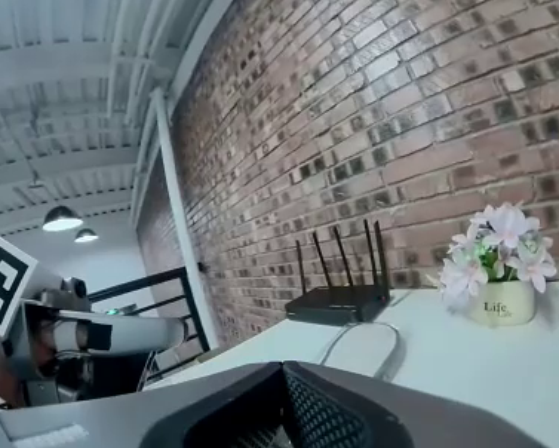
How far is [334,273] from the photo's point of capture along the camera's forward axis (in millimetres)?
789

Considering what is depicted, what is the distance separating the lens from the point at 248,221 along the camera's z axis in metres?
1.173

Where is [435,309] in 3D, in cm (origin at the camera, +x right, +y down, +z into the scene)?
(34.3, 18.0, 41.1)

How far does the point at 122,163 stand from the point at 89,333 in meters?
3.688

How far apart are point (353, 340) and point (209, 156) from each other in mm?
1369

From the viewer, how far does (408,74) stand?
50.1 centimetres

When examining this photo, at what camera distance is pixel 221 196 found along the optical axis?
1.366 meters

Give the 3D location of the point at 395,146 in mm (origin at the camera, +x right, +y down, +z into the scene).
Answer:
(316, -219, 570)

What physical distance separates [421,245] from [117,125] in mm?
3303

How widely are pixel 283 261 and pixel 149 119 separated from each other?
2107 mm

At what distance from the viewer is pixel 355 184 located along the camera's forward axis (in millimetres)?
683

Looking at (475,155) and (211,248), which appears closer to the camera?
(475,155)

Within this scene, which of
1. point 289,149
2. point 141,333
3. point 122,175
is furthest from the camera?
point 122,175

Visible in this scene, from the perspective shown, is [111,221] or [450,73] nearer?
[450,73]

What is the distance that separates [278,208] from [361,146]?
1.471 ft

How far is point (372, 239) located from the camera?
2.154 ft

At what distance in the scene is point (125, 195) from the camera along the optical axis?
12.062 ft

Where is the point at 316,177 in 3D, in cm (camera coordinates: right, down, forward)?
(13.2, -16.8, 79.6)

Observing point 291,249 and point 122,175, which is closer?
point 291,249

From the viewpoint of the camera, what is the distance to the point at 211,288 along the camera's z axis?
1.752 metres

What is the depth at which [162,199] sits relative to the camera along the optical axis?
100.54 inches

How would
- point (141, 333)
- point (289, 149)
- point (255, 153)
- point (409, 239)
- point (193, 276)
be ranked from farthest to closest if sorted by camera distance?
point (193, 276), point (255, 153), point (289, 149), point (409, 239), point (141, 333)

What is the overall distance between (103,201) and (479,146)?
4799 millimetres
